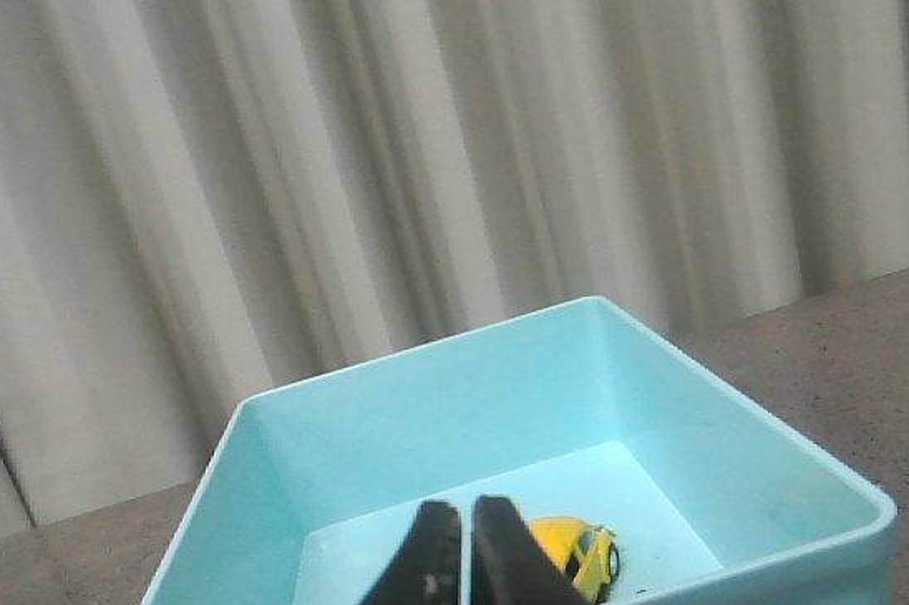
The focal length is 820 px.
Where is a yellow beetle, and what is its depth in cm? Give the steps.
Pixel: (581, 547)
Opposite edges: (555, 517), (613, 580)
Span in the image = sqrt((613 - 555)**2 + (580 - 517)**2) = 86 px
Physical span ~ 4.1 cm
Distance = focal length * physical span / span in the image = 820 * 4.1 / 86 = 39.1 cm
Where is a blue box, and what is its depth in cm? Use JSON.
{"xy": [753, 542], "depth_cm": 33.9}
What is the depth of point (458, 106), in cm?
65.4
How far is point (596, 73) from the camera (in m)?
0.66
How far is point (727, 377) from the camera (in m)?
0.61
